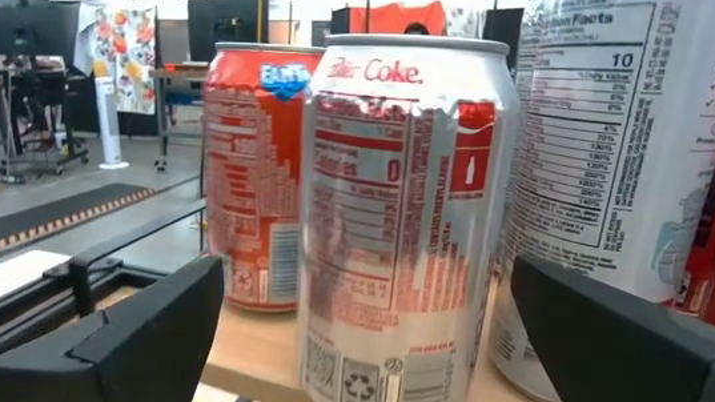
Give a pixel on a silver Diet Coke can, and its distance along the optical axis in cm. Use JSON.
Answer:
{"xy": [402, 222], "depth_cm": 11.7}

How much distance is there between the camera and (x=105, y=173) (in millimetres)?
3832

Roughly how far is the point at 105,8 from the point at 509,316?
5.89m

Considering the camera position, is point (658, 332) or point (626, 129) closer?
point (658, 332)

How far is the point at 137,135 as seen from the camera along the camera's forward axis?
16.912 ft

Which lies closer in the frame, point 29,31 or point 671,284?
point 671,284

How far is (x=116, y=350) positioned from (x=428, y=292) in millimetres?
84

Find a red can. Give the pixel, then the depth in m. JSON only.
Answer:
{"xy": [249, 175], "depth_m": 0.181}

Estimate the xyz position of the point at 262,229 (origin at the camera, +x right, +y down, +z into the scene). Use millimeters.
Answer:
(-41, 12, 187)

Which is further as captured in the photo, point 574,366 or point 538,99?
point 538,99

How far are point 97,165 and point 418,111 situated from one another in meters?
4.71

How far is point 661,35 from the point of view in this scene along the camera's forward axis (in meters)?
0.12

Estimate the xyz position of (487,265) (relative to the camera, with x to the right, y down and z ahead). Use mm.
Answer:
(39, 20, 134)

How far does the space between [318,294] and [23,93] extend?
179.35 inches

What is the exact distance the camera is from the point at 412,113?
109 mm

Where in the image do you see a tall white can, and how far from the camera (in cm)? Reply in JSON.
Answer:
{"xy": [615, 143], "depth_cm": 12.9}

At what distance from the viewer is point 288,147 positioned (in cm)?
17.9

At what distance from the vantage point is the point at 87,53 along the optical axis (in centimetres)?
483.2

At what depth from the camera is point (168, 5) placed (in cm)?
472.1

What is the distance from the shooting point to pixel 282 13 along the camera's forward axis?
13.667 feet
